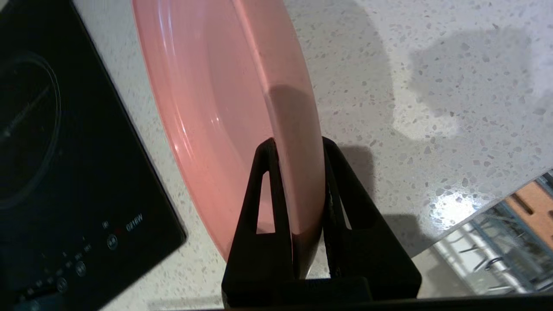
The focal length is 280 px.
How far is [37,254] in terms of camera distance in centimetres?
31.3

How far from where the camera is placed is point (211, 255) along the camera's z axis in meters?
0.230

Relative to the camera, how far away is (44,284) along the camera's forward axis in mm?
300

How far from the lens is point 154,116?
0.898ft

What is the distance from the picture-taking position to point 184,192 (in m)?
0.247

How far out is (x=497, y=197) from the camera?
163 mm
